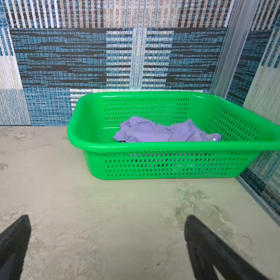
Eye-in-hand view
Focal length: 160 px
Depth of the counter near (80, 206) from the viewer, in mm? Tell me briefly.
The estimated depth of the counter near (80, 206) from the camera is 243 millimetres.
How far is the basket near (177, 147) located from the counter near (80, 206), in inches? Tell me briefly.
As the crow flies, the basket near (177, 147) to the counter near (80, 206) is 6.8 inches.
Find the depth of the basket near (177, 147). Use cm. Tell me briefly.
The basket near (177, 147) is at a depth of 24.2 centimetres.
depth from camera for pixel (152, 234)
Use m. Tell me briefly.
The camera is separated from pixel (152, 234) by 0.230 metres.
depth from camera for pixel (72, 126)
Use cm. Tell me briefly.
The depth of pixel (72, 126) is 25.3 centimetres.
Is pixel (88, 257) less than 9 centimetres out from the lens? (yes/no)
No.
